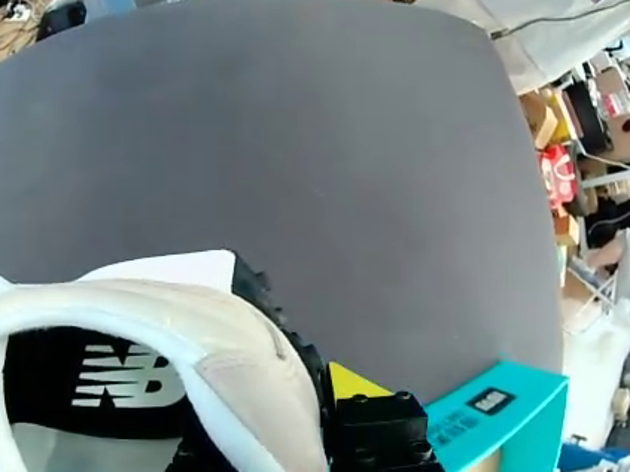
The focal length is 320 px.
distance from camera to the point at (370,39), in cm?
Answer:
41.2
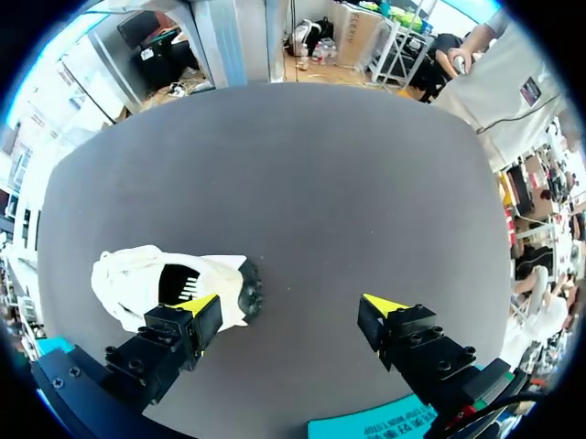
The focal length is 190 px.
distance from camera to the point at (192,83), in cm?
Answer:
131.7
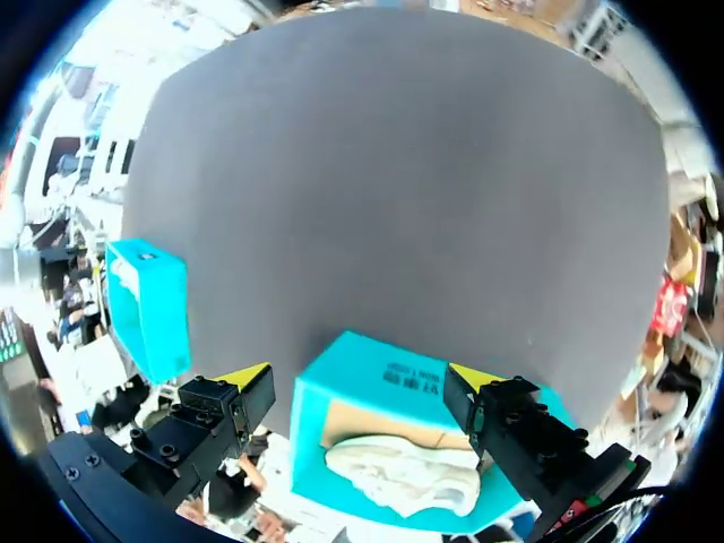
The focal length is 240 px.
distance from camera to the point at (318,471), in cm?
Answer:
34.0
